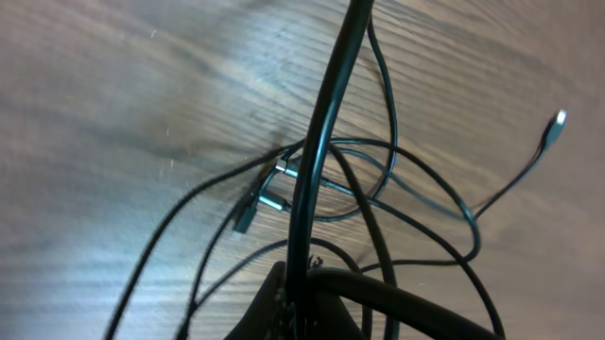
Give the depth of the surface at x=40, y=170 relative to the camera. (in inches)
About 8 in from the camera.
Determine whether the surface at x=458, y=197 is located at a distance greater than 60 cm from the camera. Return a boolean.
false
